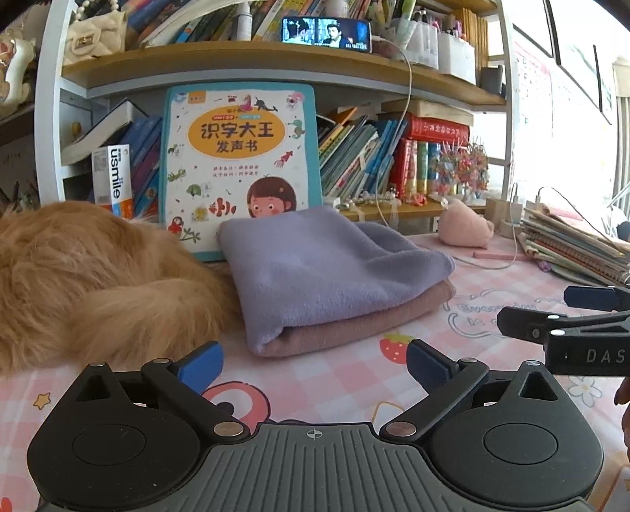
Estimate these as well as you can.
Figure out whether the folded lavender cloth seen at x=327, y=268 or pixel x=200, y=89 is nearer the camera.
folded lavender cloth seen at x=327, y=268
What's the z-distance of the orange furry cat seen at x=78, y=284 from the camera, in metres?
0.194
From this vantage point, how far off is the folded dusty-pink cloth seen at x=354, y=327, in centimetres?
22.8
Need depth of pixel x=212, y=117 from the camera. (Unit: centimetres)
38.0
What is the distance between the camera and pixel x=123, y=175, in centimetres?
35.9
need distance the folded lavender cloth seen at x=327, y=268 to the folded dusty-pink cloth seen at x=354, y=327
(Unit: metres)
0.061
